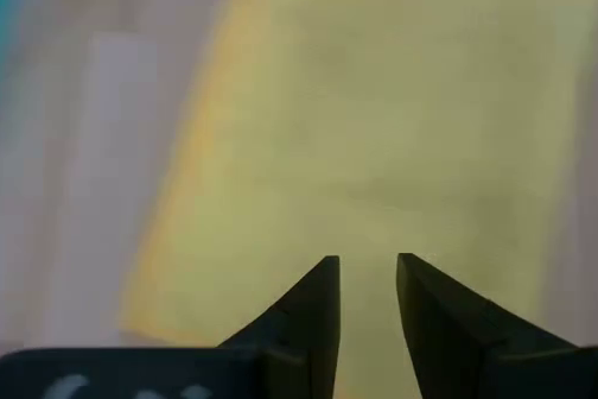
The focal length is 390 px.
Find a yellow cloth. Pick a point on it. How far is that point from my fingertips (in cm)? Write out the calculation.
Where the fingertips would meet: pixel (366, 272), depth ≈ 11.0 cm
Yellow cloth: pixel (376, 140), depth ≈ 14.8 cm
Forward = object depth - fingertip depth = 14.8 - 11.0 = 3.8 cm
Right of the fingertips ≈ 0.7 cm
Down from the fingertips ≈ -4.4 cm
Distance = sqrt(forward^2 + right^2 + down^2) = sqrt(3.8^2 + 0.7^2 + (-4.4)^2) = 5.9 cm
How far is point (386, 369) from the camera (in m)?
0.134
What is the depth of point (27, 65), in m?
0.187
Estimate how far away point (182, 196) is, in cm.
15.9
